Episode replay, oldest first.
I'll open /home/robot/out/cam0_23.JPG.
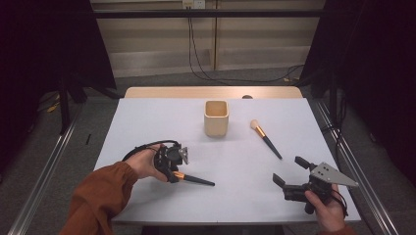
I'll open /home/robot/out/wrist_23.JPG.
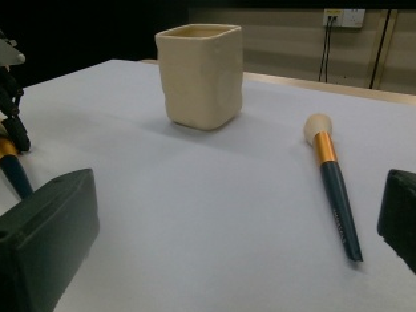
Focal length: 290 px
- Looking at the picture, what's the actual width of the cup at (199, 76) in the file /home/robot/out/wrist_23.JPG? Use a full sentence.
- Width-wise, the cup at (199, 76) in the file /home/robot/out/wrist_23.JPG comes in at 9.6 centimeters.
